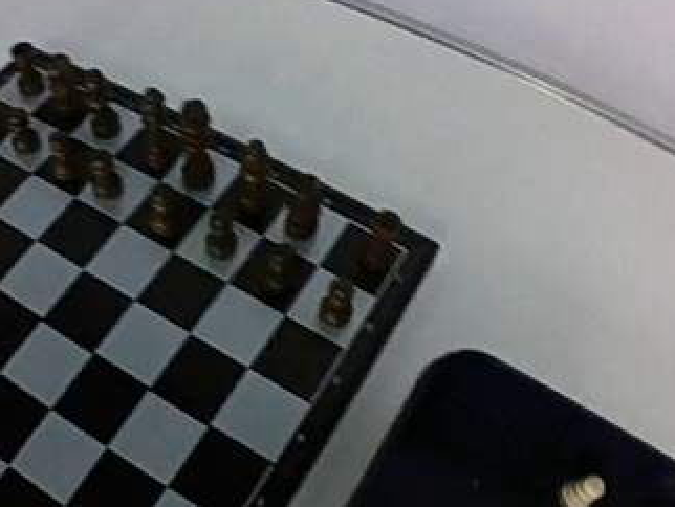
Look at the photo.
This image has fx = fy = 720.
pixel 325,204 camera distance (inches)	14.6
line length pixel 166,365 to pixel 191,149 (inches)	4.2
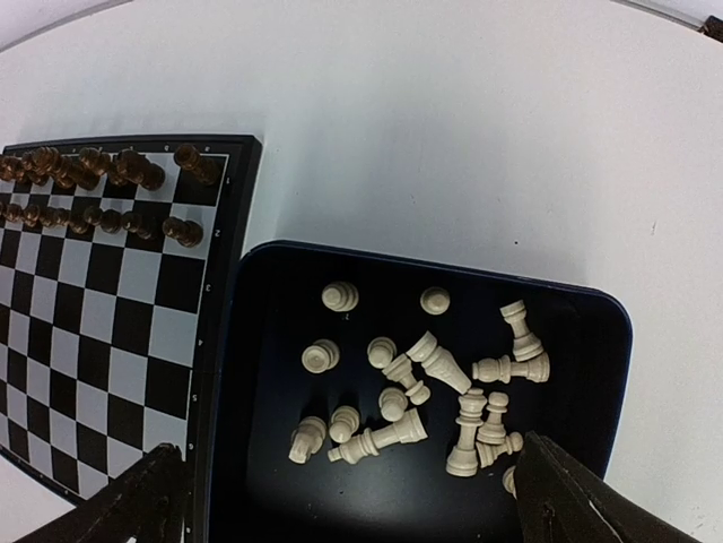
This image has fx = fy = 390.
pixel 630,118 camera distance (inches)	8.1
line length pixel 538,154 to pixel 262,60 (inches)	7.7
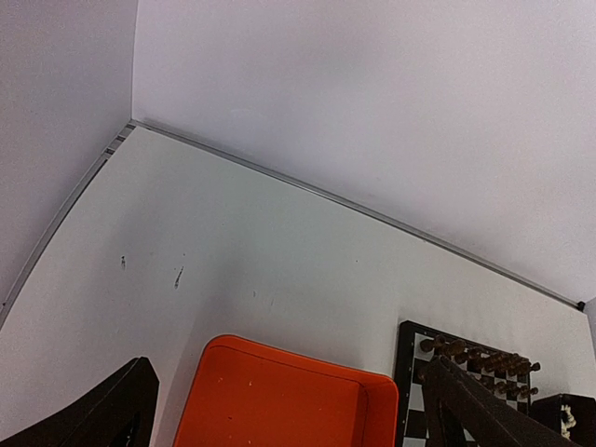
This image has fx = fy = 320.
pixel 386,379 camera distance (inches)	10.4
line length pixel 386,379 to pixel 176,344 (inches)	8.0
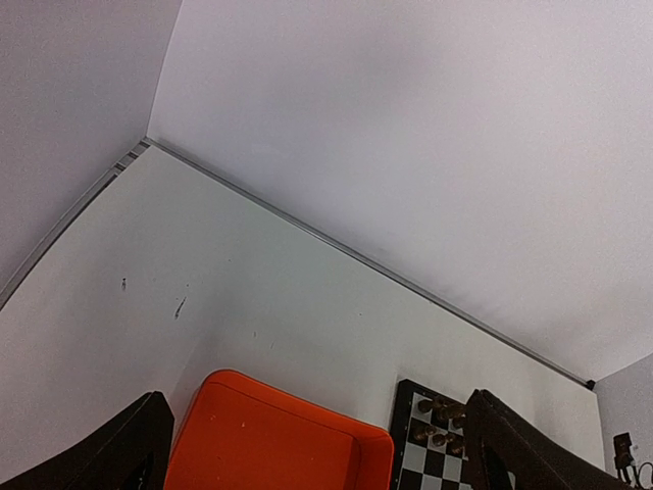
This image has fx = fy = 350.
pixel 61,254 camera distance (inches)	11.4
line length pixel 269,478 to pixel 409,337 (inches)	10.5
